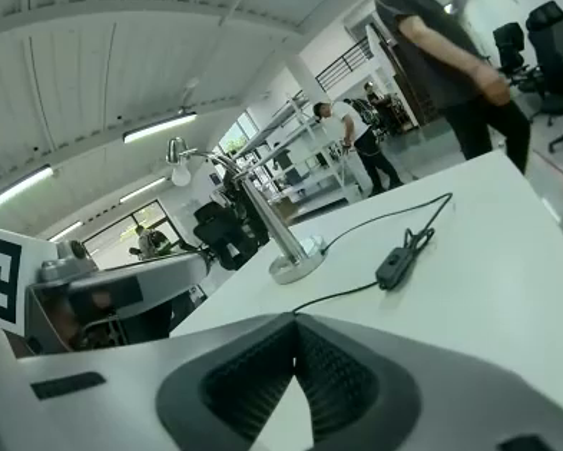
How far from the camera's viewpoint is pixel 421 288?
0.746 ft

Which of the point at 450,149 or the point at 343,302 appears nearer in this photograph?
the point at 343,302

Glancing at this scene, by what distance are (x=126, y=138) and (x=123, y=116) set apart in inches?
15.50

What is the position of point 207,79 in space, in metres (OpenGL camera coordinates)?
(-1.167, 2.201, -2.809)

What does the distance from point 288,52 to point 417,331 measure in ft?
13.218

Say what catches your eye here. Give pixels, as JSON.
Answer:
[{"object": "person", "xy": [443, 36]}]

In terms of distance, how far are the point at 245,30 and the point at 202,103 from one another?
5.361 ft

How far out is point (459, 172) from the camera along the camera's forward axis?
38.1 centimetres

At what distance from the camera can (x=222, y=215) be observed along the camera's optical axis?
2.334 m

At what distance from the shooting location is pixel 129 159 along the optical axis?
363.2 cm

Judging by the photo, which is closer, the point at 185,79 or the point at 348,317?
the point at 348,317

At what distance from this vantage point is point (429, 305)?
7.94 inches

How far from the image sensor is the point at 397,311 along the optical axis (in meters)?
0.225

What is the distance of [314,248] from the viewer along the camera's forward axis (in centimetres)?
45.6

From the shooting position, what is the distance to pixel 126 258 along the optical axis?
5381mm

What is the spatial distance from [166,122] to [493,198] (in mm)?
3404

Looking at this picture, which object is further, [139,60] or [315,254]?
[139,60]

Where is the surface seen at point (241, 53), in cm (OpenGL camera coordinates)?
(-62.7, 250.9, -261.9)
